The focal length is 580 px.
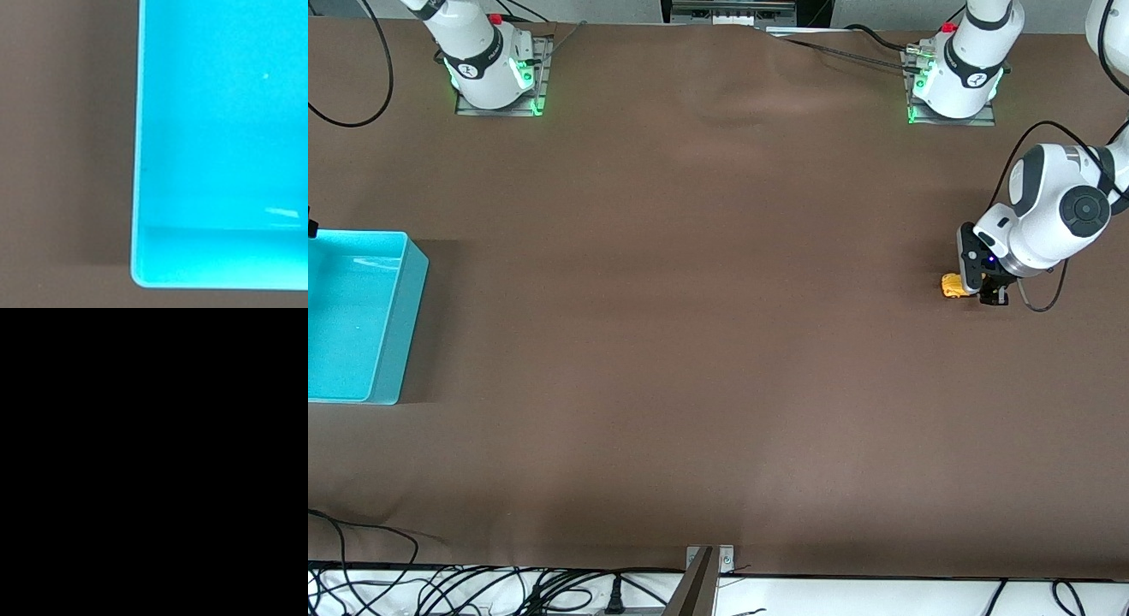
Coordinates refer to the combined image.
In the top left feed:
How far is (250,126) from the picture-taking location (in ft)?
1.80

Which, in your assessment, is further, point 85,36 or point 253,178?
point 253,178

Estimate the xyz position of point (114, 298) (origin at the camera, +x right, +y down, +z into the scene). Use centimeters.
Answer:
(-4.1, 14.6, 58.9)

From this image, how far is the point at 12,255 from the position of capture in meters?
0.57

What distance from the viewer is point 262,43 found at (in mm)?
528

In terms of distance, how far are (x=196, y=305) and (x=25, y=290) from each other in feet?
0.57

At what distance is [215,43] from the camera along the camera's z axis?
52.5 cm

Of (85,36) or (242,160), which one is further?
(242,160)

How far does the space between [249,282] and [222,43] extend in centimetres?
21.0

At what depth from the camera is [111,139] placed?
0.54 meters

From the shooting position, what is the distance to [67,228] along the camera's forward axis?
56.6 cm

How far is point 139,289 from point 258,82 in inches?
9.33

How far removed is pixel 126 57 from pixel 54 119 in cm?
9.0

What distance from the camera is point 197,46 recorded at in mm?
525

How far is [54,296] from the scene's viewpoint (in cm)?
58.5

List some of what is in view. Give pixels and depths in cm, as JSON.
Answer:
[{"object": "bin", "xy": [299, 80], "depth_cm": 54.0}]

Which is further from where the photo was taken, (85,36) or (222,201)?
(222,201)

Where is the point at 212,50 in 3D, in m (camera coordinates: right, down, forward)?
(0.052, -0.094, 0.527)
